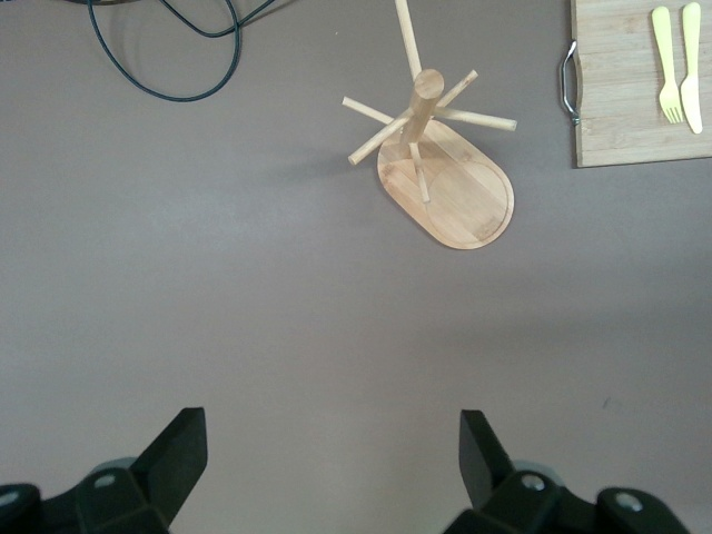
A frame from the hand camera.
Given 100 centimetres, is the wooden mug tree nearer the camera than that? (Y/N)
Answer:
Y.
